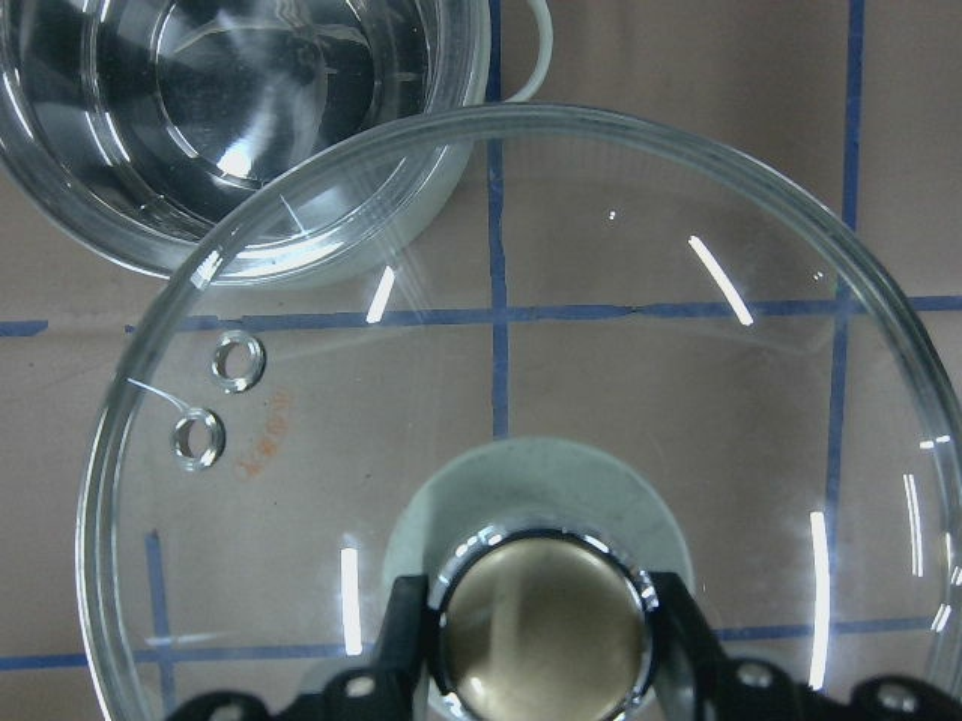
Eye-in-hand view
If the gripper moves 79cm in the direction it points, is it still short of the lid at pixel column 623, row 299, or not? Answer yes or no. Answer: No.
how far should the hand go to the side and up or down to be in front of the lid at pixel column 623, row 299
Report lengths in centimetres. Answer: Right: 8.0cm / up: 6.4cm.
